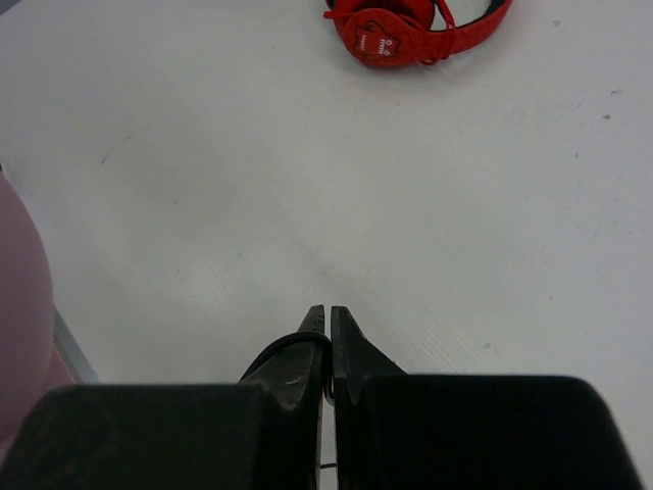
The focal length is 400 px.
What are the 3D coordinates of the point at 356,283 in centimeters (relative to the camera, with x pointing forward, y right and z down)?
(33.8, 2.1, 3.0)

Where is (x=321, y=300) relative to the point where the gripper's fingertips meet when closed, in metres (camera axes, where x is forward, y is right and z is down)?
(0.189, -0.006, 0.021)

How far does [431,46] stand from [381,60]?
4.5cm

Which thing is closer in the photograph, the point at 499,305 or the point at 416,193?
the point at 499,305

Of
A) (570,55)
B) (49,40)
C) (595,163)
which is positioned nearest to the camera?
(595,163)

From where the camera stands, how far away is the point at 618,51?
0.36 metres

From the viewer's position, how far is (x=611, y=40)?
0.37m

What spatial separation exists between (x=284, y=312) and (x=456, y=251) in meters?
0.15

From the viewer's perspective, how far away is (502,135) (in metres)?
0.36

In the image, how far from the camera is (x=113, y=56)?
1.418 ft

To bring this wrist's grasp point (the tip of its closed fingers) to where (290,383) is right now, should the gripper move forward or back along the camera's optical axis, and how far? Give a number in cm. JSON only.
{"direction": "back", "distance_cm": 7.1}

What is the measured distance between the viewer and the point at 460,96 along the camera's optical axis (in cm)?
37.2

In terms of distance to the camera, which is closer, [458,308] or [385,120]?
[458,308]

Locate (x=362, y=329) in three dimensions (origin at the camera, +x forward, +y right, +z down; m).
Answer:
(0.327, 0.025, 0.066)

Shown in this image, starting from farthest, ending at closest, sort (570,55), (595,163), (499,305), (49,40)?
(49,40)
(570,55)
(595,163)
(499,305)

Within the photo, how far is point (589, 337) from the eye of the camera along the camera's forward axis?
1.004ft

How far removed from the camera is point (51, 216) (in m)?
0.39

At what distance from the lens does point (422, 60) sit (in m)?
0.36

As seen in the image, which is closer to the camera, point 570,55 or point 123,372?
point 123,372

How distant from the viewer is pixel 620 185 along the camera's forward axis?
0.33 m

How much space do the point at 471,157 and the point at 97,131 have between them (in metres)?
0.37

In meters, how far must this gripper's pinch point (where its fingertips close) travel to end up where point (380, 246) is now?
0.20

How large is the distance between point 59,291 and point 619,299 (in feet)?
1.58

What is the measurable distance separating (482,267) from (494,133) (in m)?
0.12

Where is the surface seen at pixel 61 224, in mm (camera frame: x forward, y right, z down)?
(387, -263, -23)

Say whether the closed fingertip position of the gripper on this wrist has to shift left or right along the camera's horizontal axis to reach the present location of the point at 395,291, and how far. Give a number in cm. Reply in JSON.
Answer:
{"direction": "right", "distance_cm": 5.5}

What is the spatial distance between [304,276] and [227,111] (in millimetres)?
186
